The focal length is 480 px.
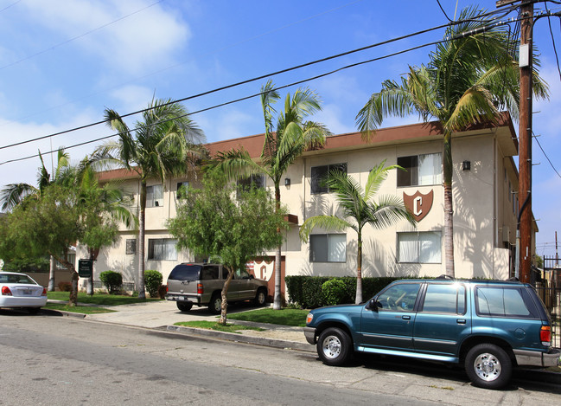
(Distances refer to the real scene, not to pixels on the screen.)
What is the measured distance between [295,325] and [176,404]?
8.62 m

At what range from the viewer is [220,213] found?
1364cm

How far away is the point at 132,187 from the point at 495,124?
18.5m

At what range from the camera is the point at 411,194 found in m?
17.5

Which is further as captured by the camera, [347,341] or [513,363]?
[347,341]

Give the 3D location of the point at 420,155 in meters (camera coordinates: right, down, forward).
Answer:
(5.12, -1.74, 17.39)

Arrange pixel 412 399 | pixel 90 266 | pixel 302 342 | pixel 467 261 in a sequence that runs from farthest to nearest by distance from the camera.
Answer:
pixel 90 266 → pixel 467 261 → pixel 302 342 → pixel 412 399

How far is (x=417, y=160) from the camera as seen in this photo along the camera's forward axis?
17.5m

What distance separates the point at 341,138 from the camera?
1848 cm

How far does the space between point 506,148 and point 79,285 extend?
23.5 meters

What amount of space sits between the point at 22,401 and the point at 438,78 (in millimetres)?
12947

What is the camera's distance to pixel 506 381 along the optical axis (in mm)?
7516

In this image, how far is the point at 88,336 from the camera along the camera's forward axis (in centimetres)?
1225

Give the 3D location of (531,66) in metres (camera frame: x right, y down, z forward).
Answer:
(5.28, -2.88, 10.02)

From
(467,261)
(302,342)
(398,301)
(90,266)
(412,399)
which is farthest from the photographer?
(90,266)

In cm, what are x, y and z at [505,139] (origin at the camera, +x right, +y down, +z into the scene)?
(793, -223, 1677)

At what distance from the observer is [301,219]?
1986cm

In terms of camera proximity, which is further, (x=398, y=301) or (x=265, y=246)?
(x=265, y=246)

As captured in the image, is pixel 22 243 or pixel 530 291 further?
pixel 22 243

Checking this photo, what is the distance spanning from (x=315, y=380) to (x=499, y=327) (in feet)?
10.1

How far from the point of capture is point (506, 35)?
12398 millimetres

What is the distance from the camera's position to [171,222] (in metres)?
14.0

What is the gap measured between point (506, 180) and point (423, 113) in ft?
25.2
